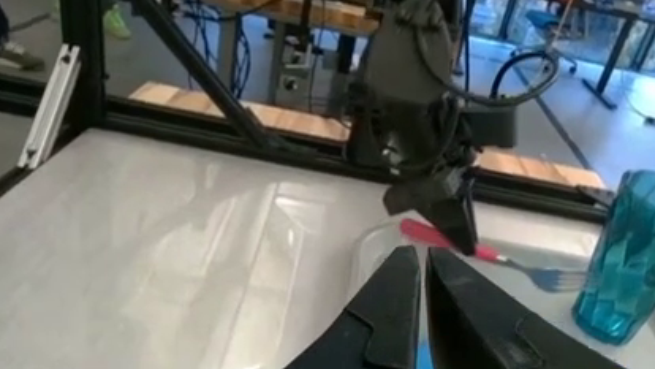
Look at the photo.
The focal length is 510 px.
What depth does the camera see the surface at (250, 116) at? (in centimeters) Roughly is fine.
~69 cm

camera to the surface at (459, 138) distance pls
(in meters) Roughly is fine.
~0.42 m

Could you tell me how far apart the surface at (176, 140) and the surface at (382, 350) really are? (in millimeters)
~681 mm

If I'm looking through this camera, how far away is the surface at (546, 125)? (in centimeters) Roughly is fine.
~358 cm

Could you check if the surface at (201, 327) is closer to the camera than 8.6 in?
no

